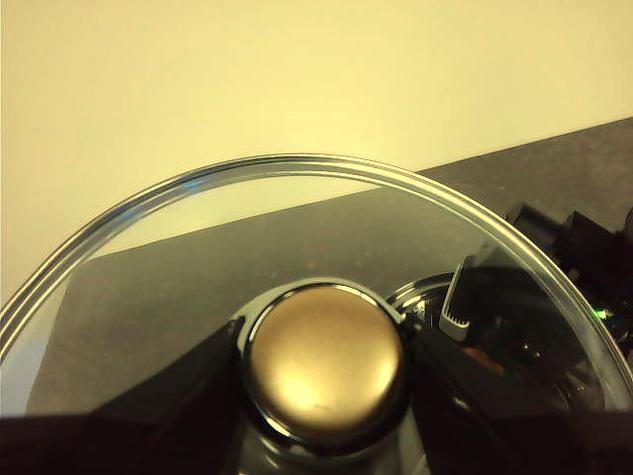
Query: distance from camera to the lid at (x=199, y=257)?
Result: Roughly 82.4 cm
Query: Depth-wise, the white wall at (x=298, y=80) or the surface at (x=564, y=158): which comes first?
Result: The white wall at (x=298, y=80)
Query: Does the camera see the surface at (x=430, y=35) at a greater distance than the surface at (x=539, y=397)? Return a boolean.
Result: True
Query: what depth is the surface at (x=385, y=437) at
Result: Roughly 10.6 cm
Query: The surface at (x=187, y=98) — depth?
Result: Roughly 73.3 cm
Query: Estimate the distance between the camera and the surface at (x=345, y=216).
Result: Roughly 86.6 cm
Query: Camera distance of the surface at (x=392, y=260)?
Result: Roughly 74.9 cm
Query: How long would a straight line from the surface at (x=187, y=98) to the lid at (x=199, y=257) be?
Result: Roughly 27.9 cm
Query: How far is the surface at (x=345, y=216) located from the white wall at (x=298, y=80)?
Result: Roughly 26.2 cm
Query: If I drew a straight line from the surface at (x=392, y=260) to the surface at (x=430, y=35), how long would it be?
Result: Roughly 39.0 cm
